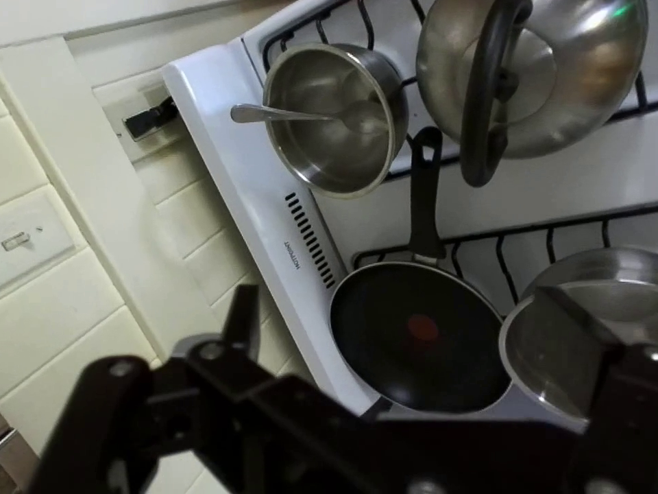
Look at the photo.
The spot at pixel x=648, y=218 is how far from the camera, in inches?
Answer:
22.1
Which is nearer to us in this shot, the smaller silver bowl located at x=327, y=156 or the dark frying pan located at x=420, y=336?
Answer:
smaller silver bowl
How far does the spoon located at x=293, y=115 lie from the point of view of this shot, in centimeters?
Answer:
57.8
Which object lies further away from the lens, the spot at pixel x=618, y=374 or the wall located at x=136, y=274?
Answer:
wall located at x=136, y=274
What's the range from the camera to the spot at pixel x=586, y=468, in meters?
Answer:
0.075
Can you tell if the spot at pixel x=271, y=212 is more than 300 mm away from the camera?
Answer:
yes
